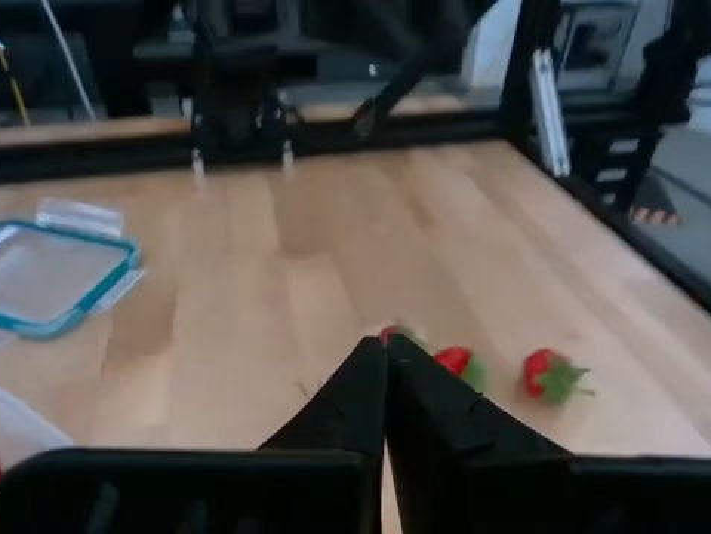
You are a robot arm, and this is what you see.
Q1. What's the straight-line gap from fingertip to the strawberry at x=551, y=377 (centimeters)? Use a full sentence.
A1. Distance from the claw tips to the strawberry at x=551, y=377 is estimated at 23.4 cm.

